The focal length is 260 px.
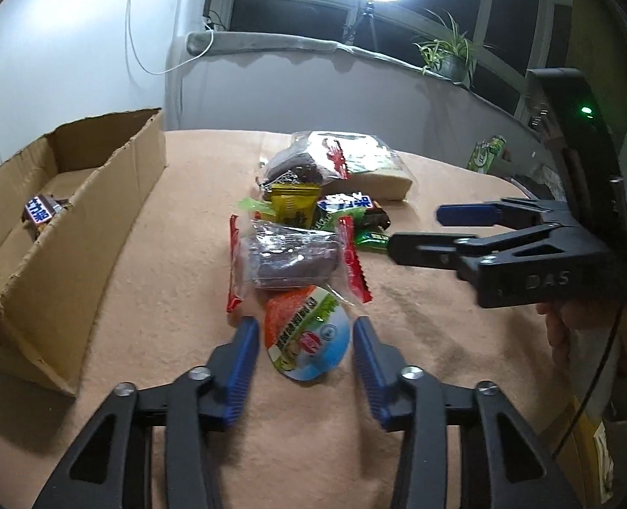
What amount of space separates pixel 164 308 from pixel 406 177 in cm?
23.5

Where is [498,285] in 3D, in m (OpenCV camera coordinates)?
(0.070, 0.012, 0.082)

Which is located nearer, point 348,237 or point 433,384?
point 433,384

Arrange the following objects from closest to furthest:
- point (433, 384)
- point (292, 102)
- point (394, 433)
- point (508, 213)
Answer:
point (433, 384)
point (394, 433)
point (508, 213)
point (292, 102)

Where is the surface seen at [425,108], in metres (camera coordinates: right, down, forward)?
(0.386, -0.495, 0.742)

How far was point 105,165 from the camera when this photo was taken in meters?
0.103

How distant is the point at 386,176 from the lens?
235 mm

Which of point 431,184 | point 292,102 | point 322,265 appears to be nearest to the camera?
point 322,265

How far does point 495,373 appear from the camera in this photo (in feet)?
0.399

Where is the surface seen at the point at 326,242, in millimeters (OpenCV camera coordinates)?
(7, -6, 135)

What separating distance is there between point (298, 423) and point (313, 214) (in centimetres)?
11.2

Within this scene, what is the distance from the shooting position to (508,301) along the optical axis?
0.082 m

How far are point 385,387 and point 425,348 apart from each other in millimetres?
71

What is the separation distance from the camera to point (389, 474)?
79mm

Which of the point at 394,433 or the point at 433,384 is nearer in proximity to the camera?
the point at 433,384

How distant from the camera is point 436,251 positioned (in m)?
0.116

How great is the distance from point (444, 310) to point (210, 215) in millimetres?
178

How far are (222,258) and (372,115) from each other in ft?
2.545

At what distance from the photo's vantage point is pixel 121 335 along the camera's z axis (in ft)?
0.332

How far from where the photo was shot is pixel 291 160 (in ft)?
0.618

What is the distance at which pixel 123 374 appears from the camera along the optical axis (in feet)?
0.287

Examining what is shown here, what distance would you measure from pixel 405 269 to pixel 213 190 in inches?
6.65

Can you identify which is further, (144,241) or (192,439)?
(144,241)
